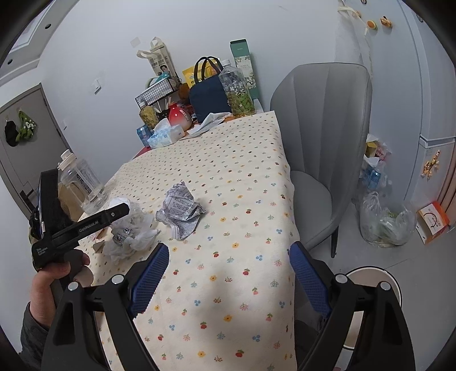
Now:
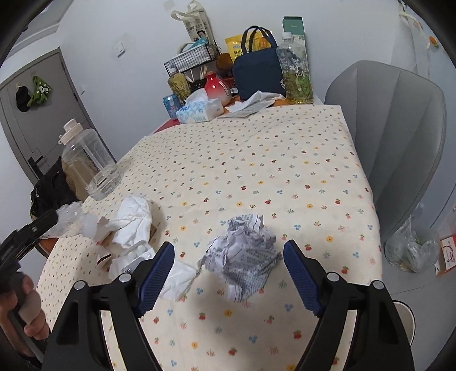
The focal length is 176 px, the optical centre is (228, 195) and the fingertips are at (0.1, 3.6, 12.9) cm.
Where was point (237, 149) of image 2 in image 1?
[189, 159]
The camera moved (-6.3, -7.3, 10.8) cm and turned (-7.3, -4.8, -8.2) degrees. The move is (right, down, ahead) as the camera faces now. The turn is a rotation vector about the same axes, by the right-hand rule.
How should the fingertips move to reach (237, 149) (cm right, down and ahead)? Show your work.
Match in image 1: (189, 159)
Lens distortion: small
Corrected for the turn = (189, 159) rotated by (7.3, 4.8, 8.2) degrees = (210, 131)
Shift in x = 210 − 237 = -27 px
Pixels from centre = 210 − 228 = -18 px
Depth = (focal length × move right − pixels from centre × move ahead) / shift = (176 × (-6.3) − (-18) × 10.8) / (-27) = (-1108.8 − (-194.4)) / (-27) = -914.4 / (-27) = 33.9 cm
Right of the camera ≈ 1.9 cm
Down from the camera ≈ -9.1 cm
Offset = (right, down, depth) − fingertips = (1.9, -9.1, 33.9) − (0.1, 3.6, 12.9) = (1.8, -12.7, 21.0) cm
If I closed now, would that point be between the fingertips? no
